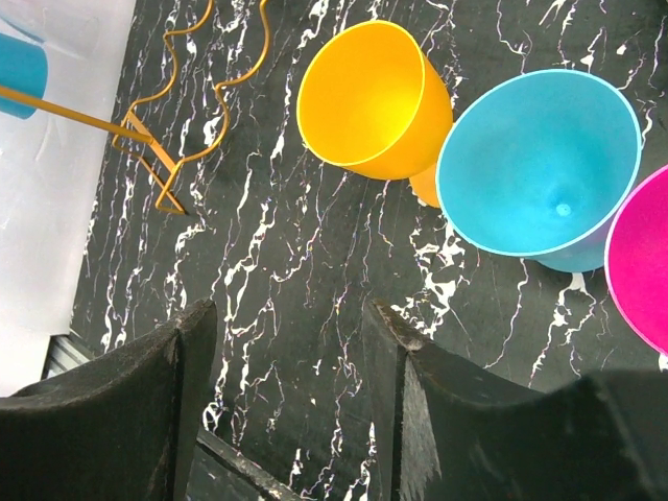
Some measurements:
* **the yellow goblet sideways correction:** 5.3 centimeters to the right
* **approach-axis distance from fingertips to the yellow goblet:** 20.1 centimeters
